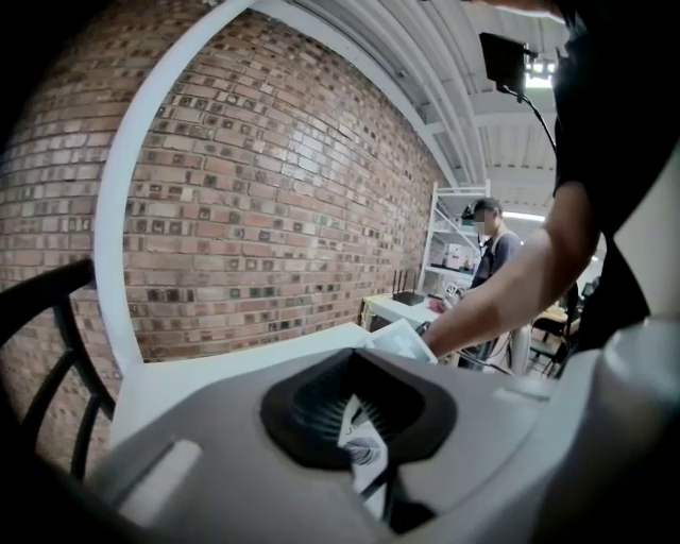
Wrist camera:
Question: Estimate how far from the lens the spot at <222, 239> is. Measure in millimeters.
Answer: 551 mm.

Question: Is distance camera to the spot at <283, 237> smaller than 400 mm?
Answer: No.

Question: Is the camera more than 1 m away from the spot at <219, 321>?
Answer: No.

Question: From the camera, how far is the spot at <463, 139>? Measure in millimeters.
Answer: 1583 mm.

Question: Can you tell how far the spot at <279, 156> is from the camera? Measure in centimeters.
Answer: 62.2 cm.

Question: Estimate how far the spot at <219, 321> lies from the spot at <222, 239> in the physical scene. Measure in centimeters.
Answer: 35.7 cm.

